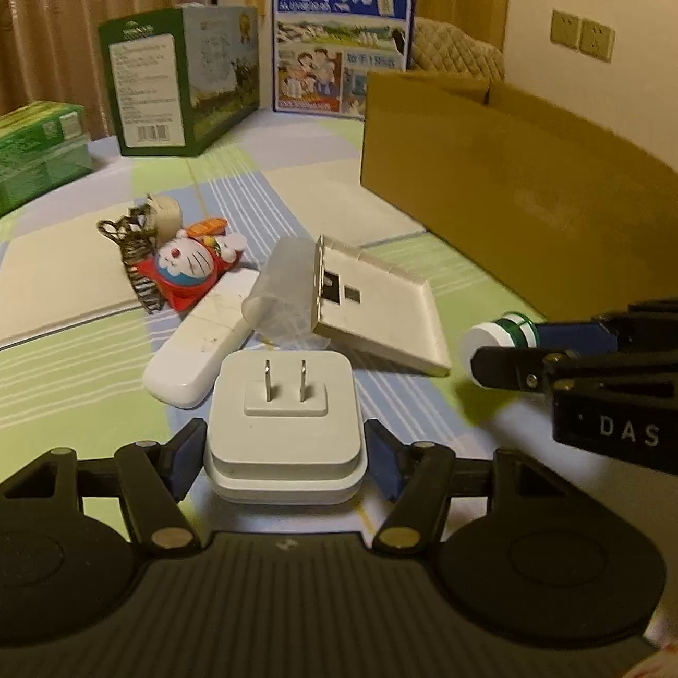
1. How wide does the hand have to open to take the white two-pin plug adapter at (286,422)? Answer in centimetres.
About 5.4 cm
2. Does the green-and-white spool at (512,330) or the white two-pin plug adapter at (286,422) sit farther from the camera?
The green-and-white spool
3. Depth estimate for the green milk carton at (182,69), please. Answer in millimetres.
About 368 mm
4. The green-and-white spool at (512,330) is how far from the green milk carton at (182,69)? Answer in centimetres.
About 43.4 cm
